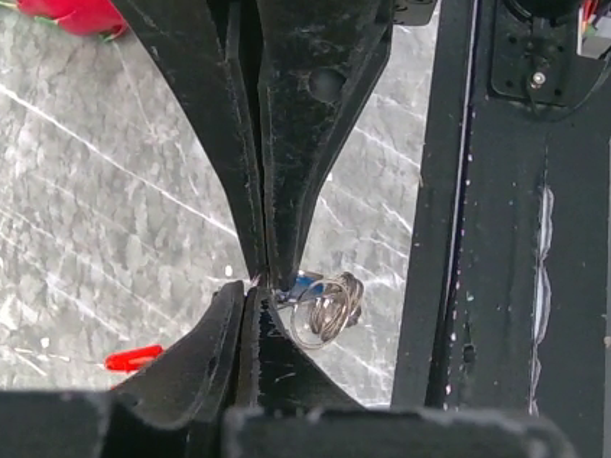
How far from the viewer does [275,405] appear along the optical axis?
76 mm

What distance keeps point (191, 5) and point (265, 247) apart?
0.241ft

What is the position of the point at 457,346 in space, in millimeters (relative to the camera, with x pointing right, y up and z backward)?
(112, -87, -426)

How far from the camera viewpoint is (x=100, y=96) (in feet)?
1.45

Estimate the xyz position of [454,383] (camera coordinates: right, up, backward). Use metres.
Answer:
(0.108, -0.113, -0.420)

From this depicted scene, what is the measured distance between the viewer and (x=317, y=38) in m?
0.10

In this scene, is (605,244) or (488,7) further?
(488,7)

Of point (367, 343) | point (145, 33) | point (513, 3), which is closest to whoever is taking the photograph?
point (145, 33)

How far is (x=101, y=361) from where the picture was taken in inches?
15.70

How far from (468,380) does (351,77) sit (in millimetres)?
361

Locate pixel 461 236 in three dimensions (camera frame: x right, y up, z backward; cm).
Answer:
(12.0, -0.6, -44.6)

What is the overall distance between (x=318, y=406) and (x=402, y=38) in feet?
1.48

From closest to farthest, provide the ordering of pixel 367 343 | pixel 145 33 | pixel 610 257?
1. pixel 145 33
2. pixel 367 343
3. pixel 610 257

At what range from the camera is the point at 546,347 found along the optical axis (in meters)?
0.43

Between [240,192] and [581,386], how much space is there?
382mm

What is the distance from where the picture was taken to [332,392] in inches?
3.25

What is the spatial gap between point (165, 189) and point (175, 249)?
0.155 feet

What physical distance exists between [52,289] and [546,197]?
0.39 meters

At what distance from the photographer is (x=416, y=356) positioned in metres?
0.42

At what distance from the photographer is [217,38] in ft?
0.33

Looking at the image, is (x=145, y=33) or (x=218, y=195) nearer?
(x=145, y=33)

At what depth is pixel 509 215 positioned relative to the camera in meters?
0.45
